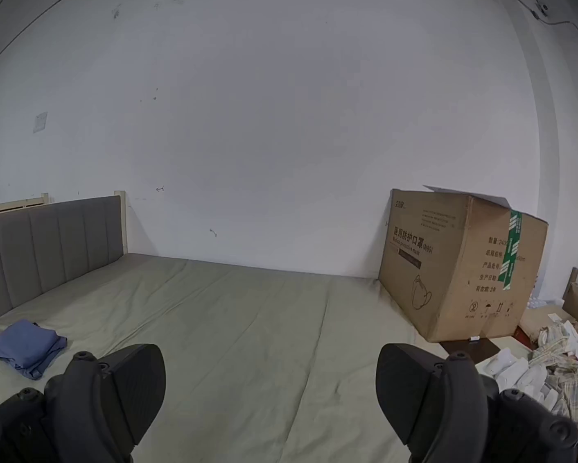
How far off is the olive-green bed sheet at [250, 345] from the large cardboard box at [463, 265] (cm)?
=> Approx. 69.3 cm
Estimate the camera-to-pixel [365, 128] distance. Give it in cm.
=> Approx. 109.0 cm
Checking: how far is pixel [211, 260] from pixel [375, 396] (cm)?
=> Approx. 105.0 cm
